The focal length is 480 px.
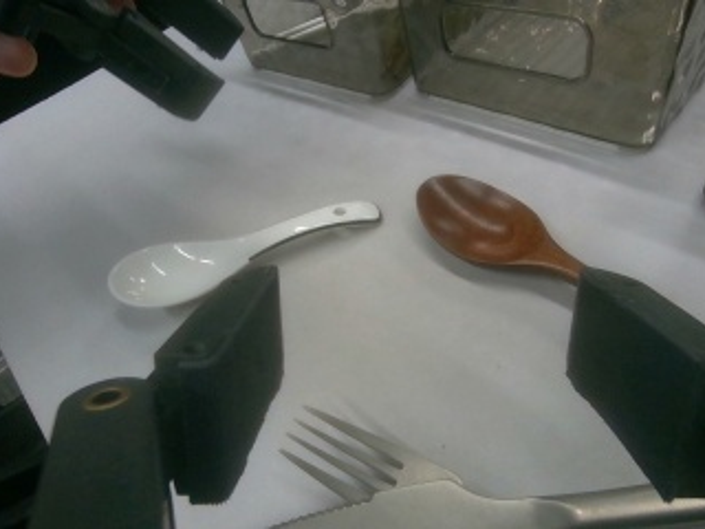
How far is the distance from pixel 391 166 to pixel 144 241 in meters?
0.15

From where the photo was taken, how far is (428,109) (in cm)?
29.5

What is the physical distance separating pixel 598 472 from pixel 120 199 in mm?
309

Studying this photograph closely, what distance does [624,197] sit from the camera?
21.1 centimetres

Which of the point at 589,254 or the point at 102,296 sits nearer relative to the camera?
the point at 589,254

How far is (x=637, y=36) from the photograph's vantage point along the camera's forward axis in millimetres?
188

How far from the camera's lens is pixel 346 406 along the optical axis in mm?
185

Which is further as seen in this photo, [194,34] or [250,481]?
[194,34]

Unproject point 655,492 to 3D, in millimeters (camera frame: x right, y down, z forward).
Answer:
(90, 68, 136)

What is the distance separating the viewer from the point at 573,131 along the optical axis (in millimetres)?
242

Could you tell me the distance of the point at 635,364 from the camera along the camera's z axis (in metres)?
0.08

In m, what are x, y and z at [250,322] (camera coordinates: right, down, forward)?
(-0.017, 0.010, 0.081)

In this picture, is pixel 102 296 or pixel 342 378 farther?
pixel 102 296

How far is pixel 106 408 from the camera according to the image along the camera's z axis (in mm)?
64

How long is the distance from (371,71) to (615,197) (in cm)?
16.9

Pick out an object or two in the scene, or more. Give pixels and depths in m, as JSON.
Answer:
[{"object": "wooden spoon", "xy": [483, 228], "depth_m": 0.201}, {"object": "steel fork", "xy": [366, 463], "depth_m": 0.168}]

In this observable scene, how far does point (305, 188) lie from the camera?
278 mm

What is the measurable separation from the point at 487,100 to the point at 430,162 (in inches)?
1.99
